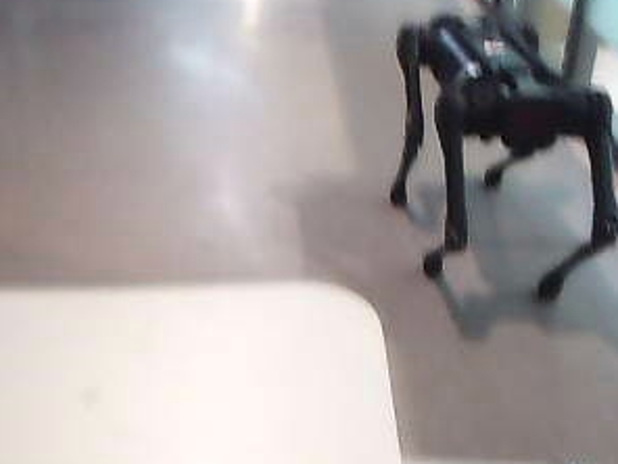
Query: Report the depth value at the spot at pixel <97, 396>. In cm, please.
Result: Approximately 50.0 cm.
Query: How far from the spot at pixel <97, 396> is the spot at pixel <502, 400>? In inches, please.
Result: I get 49.4 in.
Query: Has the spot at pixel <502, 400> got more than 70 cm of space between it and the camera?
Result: yes
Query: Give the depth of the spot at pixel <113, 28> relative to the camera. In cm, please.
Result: That's 371.9 cm.
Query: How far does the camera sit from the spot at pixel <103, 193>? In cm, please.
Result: The depth is 236.5 cm.
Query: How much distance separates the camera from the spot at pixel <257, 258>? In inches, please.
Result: Around 82.2 in.
